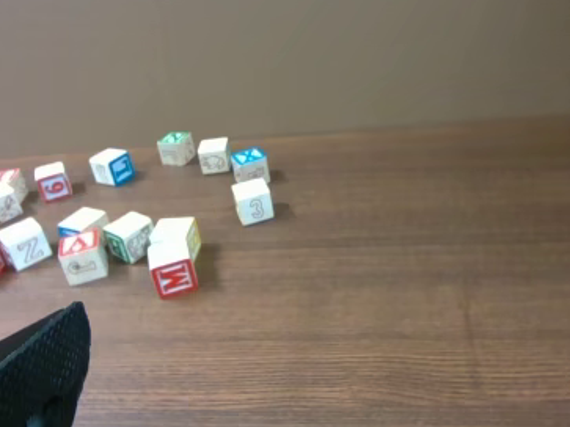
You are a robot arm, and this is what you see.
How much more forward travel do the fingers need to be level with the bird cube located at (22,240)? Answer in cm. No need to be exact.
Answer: I'd say 28 centimetres.
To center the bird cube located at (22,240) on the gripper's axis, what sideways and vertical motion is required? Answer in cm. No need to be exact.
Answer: Shift 27 centimetres to the left and 18 centimetres down.
